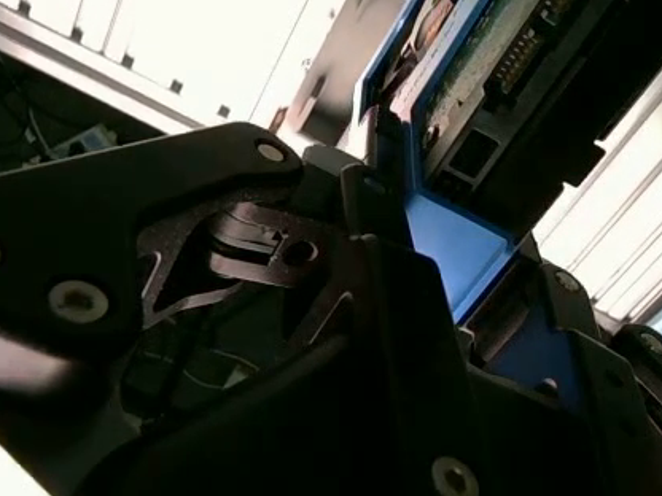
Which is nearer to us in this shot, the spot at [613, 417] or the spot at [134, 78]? spot at [613, 417]
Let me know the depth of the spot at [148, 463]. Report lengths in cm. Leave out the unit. 6.4
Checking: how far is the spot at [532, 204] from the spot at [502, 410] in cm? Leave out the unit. 5.8
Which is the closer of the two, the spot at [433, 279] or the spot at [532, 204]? spot at [433, 279]
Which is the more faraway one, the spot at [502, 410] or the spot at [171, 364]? spot at [171, 364]
